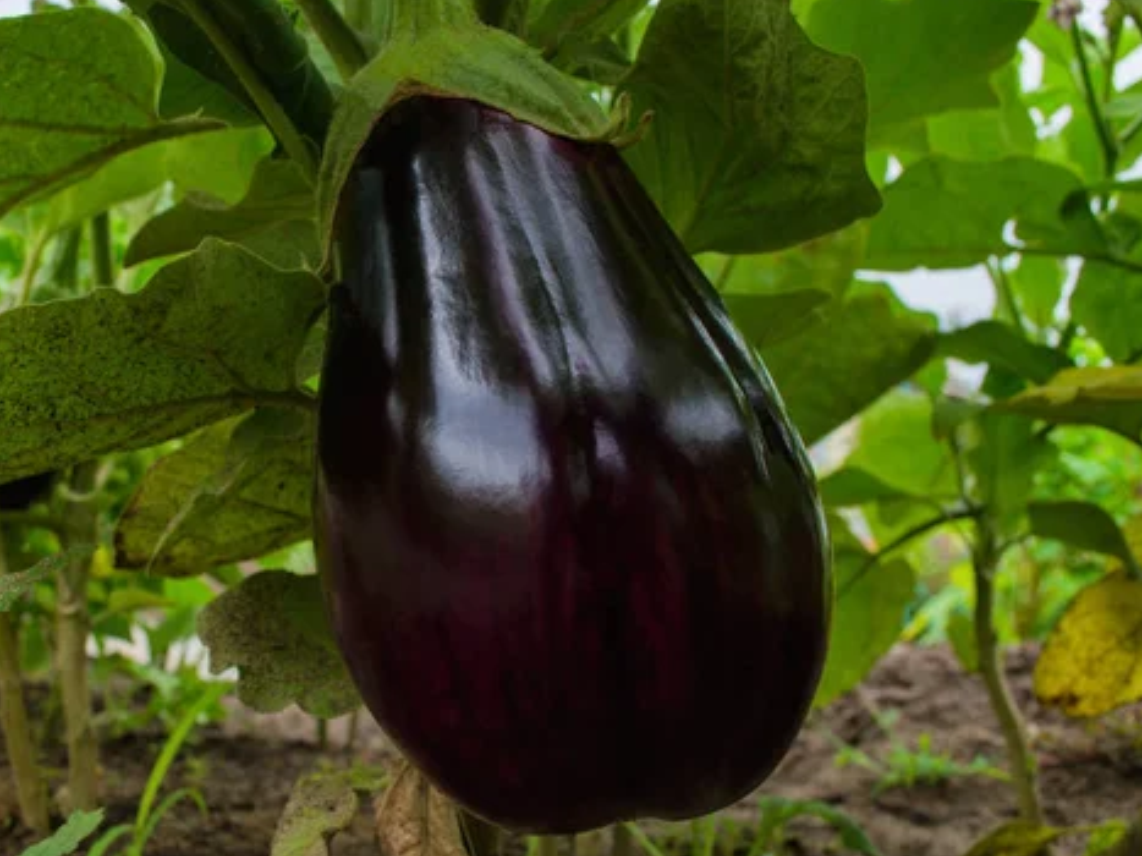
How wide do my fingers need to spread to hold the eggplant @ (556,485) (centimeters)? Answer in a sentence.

The real width of the eggplant @ (556,485) is roughly 10.9 centimeters.

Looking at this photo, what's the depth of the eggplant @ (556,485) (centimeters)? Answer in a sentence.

The eggplant @ (556,485) is at a depth of 49.9 centimeters.

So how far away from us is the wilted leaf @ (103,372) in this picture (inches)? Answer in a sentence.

From where the picture was taken, the wilted leaf @ (103,372) is about 22.0 inches away.

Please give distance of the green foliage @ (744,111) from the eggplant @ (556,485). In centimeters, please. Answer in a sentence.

As the crow flies, the green foliage @ (744,111) to the eggplant @ (556,485) is 15.8 centimeters.

